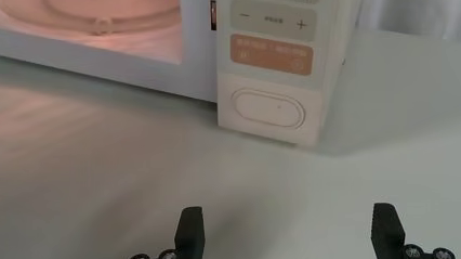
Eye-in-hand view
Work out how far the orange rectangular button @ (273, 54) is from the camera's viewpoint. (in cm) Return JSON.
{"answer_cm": 29.5}
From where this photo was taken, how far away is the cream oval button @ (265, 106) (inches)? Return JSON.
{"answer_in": 12.6}
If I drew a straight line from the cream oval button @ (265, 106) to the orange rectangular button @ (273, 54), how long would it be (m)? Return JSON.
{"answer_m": 0.046}
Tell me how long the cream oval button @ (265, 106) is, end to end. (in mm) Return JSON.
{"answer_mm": 56}
